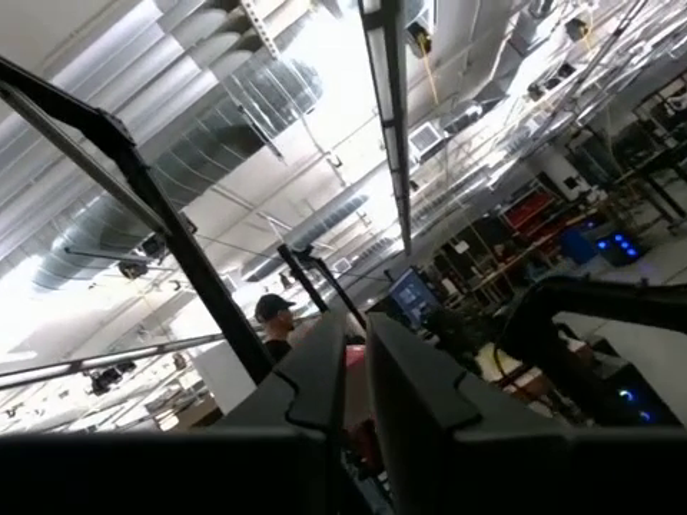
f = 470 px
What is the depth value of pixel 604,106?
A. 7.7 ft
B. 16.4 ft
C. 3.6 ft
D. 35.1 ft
B.
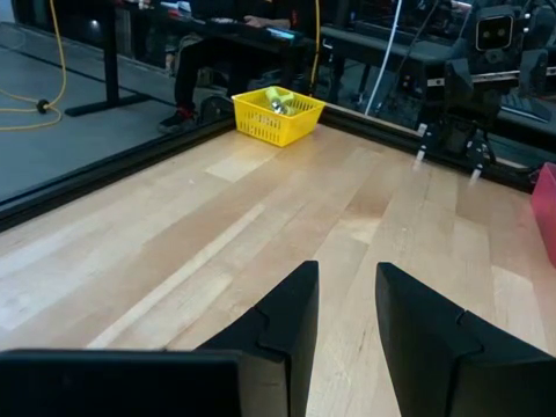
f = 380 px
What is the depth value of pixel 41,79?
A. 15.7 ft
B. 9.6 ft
B.
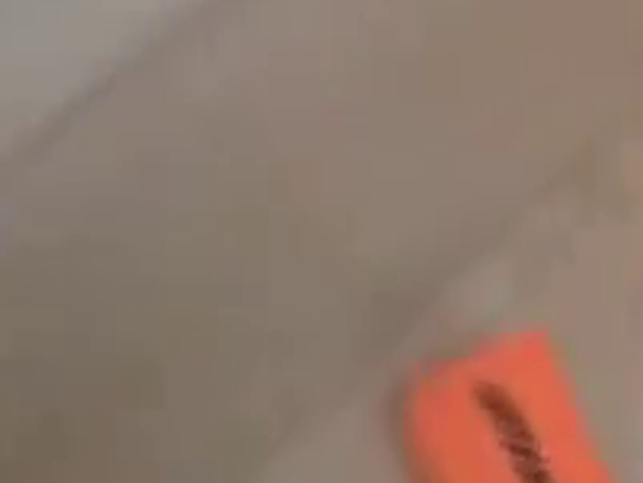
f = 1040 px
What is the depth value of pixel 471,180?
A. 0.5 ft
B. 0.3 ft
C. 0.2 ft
A.
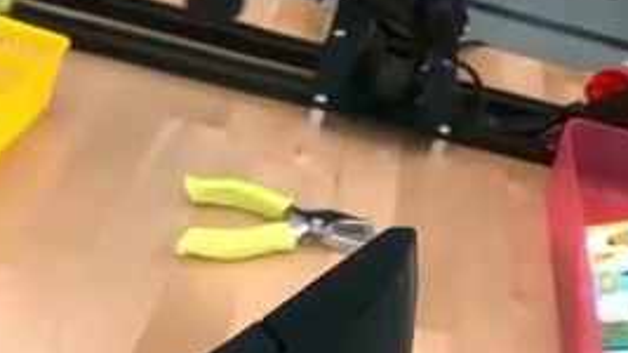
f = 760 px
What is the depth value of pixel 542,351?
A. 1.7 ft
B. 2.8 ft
A.
